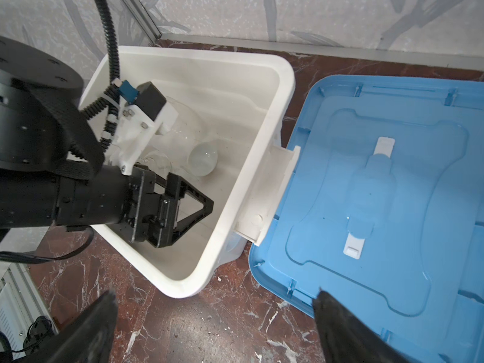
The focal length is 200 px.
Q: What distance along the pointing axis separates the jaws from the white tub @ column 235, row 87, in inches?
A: About 8.9 inches
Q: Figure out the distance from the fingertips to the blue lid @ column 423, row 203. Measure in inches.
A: About 12.2 inches
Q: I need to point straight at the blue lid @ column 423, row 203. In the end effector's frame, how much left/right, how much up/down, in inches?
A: 10.4 inches right, then 1.9 inches down
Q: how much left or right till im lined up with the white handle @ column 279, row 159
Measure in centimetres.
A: 6.7 centimetres right
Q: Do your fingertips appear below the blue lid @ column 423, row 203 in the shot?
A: Yes
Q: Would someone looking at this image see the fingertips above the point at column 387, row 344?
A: Yes
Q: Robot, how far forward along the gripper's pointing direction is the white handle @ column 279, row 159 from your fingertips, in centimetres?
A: About 12.2 centimetres
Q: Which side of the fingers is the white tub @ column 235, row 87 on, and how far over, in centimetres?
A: 3.3 centimetres right
